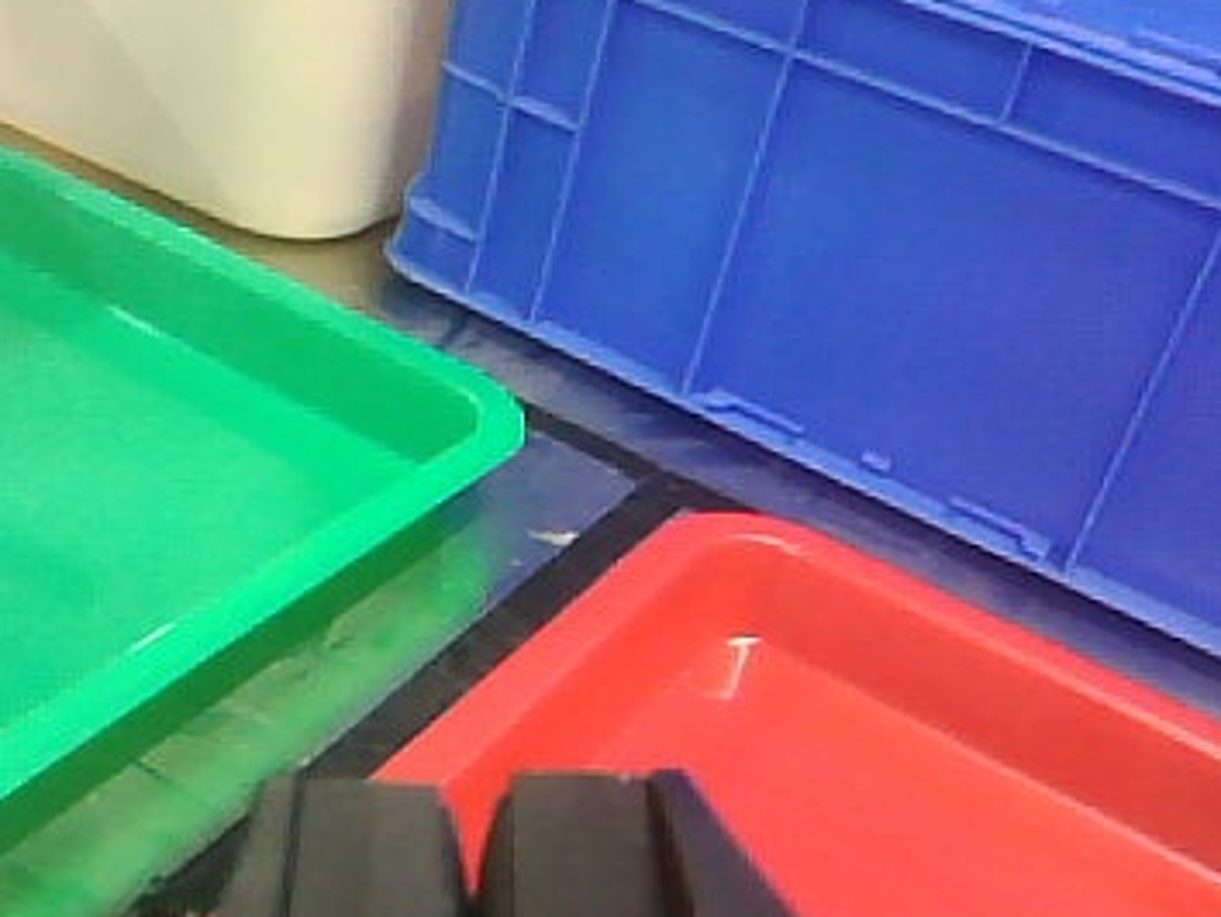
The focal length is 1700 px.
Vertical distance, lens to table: 27.9 centimetres
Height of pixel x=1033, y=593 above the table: 0.0 centimetres
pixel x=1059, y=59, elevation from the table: 15.8 centimetres
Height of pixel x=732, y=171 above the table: 9.1 centimetres
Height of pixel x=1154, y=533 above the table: 3.1 centimetres
